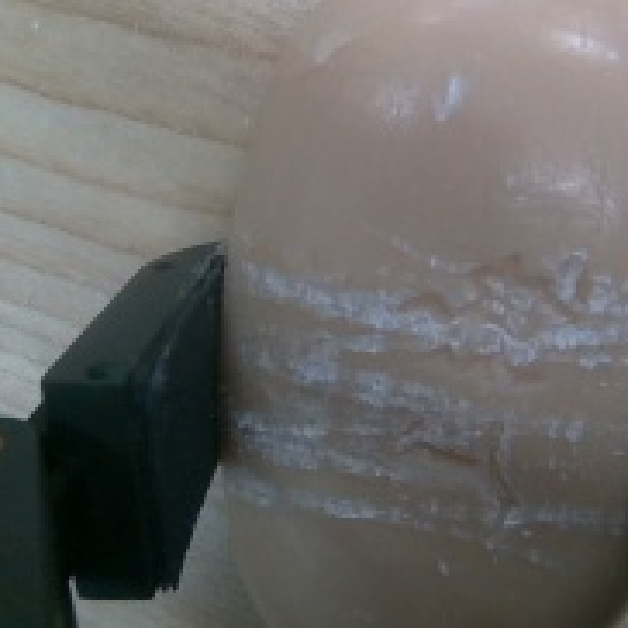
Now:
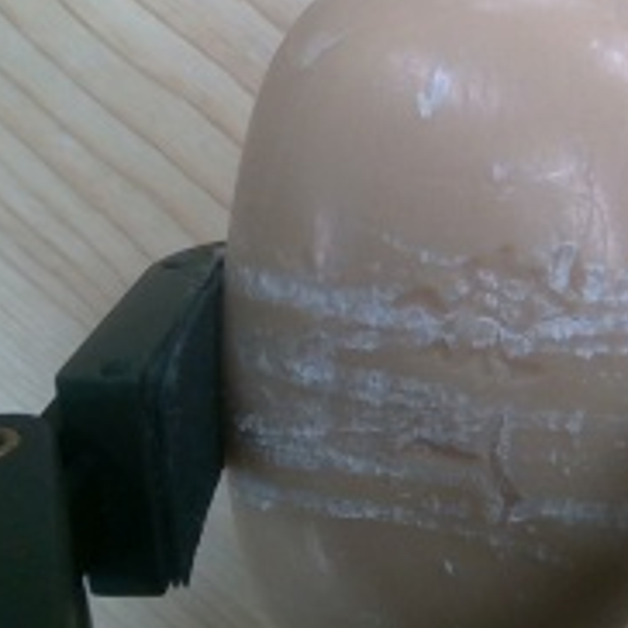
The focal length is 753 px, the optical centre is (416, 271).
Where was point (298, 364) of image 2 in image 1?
moved
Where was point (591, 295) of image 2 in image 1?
moved
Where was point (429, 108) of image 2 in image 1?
moved
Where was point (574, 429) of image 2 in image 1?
moved
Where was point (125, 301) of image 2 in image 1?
on the gripper
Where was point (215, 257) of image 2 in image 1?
on the gripper
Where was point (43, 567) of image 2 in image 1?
on the gripper
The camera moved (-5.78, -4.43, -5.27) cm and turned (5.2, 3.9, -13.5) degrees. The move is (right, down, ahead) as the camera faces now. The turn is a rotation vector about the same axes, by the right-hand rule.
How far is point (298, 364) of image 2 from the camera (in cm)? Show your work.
Match in image 1: it moved, so can't triangulate
Depth by eye ≈ 7.9 cm
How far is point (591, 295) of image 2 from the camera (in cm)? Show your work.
Match in image 1: it moved, so can't triangulate
Depth by eye ≈ 7.5 cm
